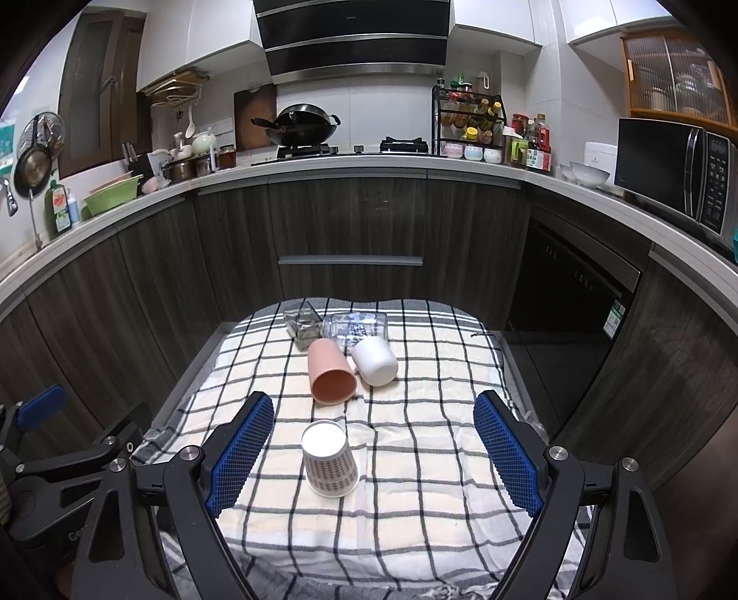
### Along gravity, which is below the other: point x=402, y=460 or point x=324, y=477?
Point x=402, y=460

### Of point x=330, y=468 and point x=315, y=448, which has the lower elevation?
Point x=330, y=468

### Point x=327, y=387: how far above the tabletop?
1.7 centimeters

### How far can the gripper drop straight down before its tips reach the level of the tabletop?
26.1 centimeters

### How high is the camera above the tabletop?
36.2 centimeters

